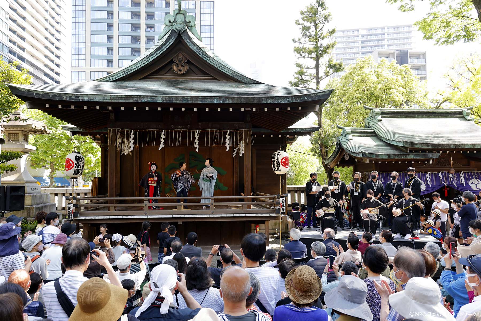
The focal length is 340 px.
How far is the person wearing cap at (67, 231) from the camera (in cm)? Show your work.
Opposite edges: (74, 224), (67, 238)
Real size ~ 28.6 cm
Size in the image = sqrt((74 - 67)**2 + (238 - 224)**2) = 16 px
Distance = focal length * real size / size in the image = 340 * 28.6 / 16 = 607.8 cm
